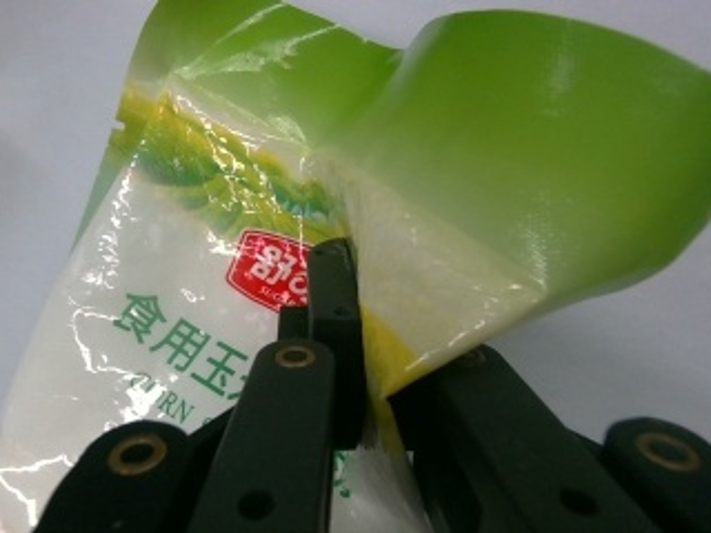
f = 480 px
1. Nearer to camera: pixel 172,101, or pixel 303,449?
pixel 303,449
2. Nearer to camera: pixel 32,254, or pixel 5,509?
pixel 5,509
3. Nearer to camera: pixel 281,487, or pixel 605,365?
pixel 281,487
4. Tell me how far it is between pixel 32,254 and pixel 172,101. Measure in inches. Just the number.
3.2
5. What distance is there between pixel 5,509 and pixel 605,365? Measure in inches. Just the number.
6.7
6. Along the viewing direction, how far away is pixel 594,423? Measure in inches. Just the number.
4.7
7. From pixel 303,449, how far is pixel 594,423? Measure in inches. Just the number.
3.6
